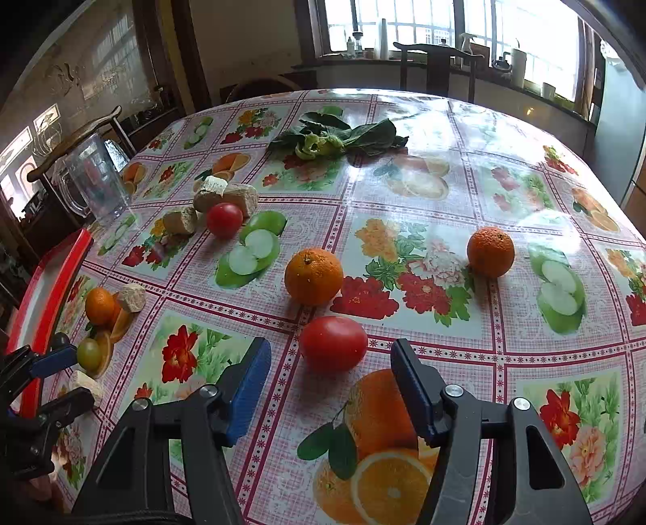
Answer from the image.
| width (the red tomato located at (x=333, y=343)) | 3.3 centimeters |
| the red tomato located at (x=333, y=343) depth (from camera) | 11.3 centimeters |
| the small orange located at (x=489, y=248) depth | 13.8 centimeters |
